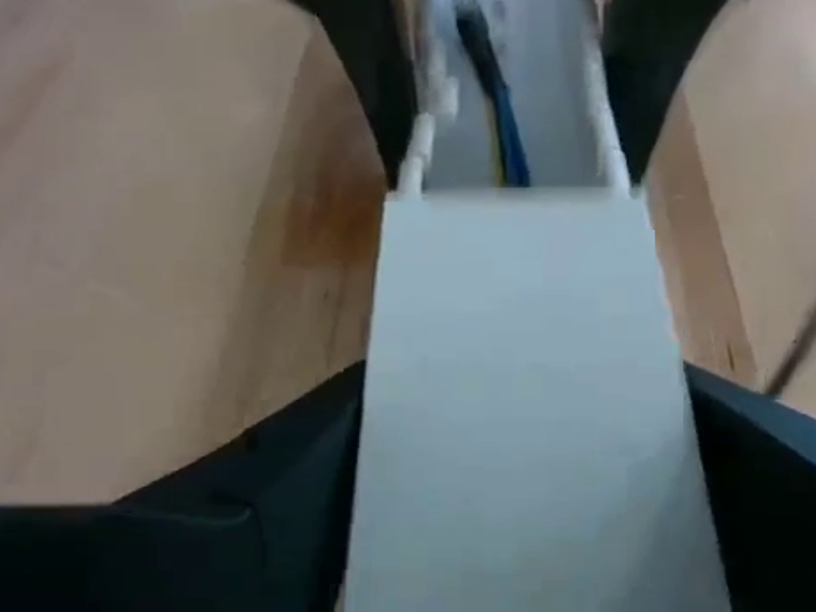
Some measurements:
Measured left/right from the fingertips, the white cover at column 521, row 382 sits 0.5 centimeters to the left.
